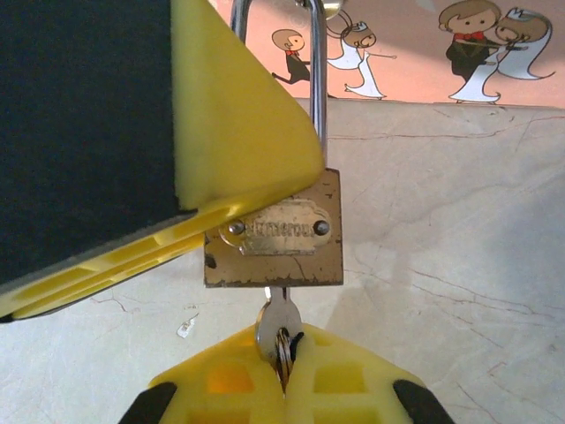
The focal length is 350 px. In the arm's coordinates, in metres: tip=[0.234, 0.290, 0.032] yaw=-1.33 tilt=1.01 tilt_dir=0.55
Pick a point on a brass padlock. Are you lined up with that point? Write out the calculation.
Brass padlock: pixel (274, 243)
Where the gripper would land, going straight down: (283, 344)
Gap right in the image: about 0.014 m (measured in the arm's xy plane; from this camera angle, the point appears left of the landing spot)
Gap up in the image: about 0.015 m
Image right, in the arm's axes = (cos(yaw), sin(yaw)) = (cos(-1.33), sin(-1.33)) = (0.238, -0.971)
Image up, in the arm's axes = (-sin(yaw), cos(yaw)) = (0.971, 0.238)
Move = gap right * image right + gap up * image up = 0.014 * (0.238, -0.971) + 0.015 * (0.971, 0.238) = (0.018, -0.010) m
Goal = tip + move = (0.234, 0.290) + (0.018, -0.010) = (0.252, 0.280) m
Distance to move = sqrt(0.018^2 + (-0.010)^2) = 0.021 m
Lined up (within 0.02 m)? 0.021 >= 0.02, so no
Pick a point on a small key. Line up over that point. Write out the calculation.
Small key: pixel (278, 327)
Where the gripper would land, going straight down: (283, 344)
Gap right in the image: about 0.006 m
Gap up in the image: about 0.002 m
Image right, in the arm's axes = (cos(yaw), sin(yaw)) = (cos(-1.33), sin(-1.33)) = (0.238, -0.971)
Image up, in the arm's axes = (-sin(yaw), cos(yaw)) = (0.971, 0.238)
Move = gap right * image right + gap up * image up = 0.006 * (0.238, -0.971) + 0.002 * (0.971, 0.238) = (0.003, -0.005) m
Goal = tip + move = (0.234, 0.290) + (0.003, -0.005) = (0.237, 0.285) m
Distance to move = sqrt(0.003^2 + (-0.005)^2) = 0.006 m
Already lined up (within 0.02 m)? 0.006 < 0.02, so yes
